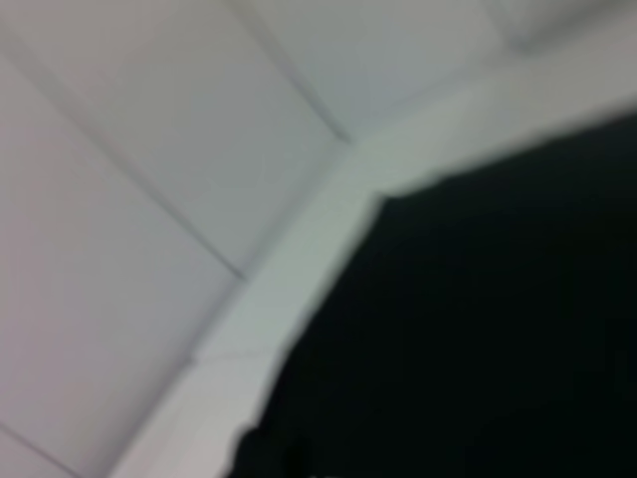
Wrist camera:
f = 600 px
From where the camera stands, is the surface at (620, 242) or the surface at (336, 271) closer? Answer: the surface at (620, 242)
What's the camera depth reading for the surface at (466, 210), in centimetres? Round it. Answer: around 67 centimetres
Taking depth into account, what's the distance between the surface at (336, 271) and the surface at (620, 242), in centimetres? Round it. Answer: around 39 centimetres
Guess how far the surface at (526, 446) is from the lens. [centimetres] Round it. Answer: around 39 centimetres
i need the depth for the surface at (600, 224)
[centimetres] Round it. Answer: around 50 centimetres
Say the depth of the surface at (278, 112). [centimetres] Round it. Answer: around 117 centimetres
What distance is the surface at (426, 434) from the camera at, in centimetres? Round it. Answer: around 46 centimetres
